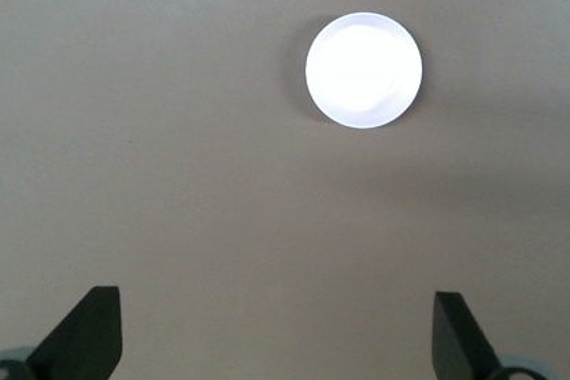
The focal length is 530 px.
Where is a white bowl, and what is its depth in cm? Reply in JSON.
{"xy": [363, 59], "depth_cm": 57.2}
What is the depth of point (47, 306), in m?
0.662
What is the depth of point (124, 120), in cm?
61.5
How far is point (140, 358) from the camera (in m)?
0.670
